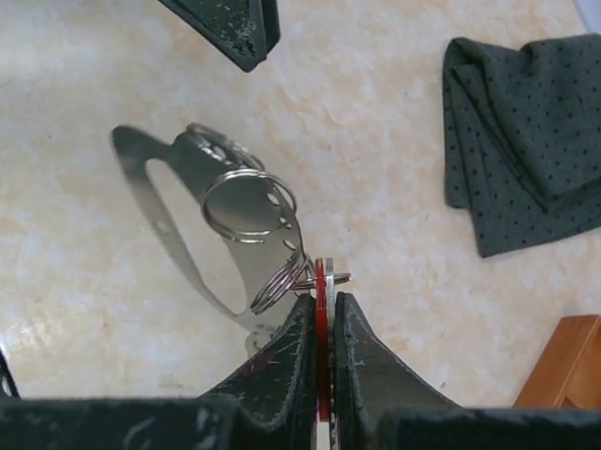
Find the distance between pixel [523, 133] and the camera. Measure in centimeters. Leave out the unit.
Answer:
48.1
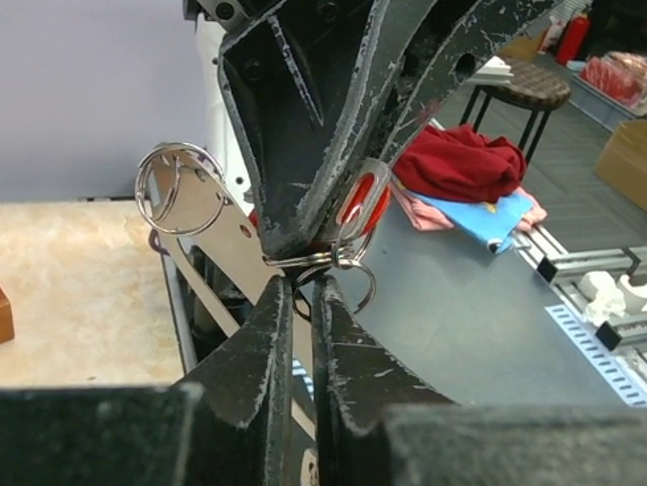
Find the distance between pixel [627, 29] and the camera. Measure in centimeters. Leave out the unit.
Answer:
425.3
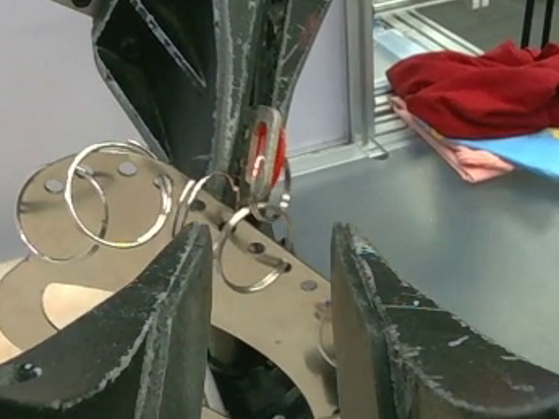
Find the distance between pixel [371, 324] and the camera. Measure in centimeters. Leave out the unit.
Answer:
9.5
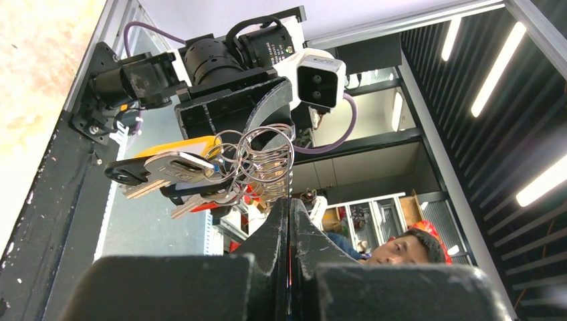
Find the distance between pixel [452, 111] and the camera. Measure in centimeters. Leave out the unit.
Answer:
360.6
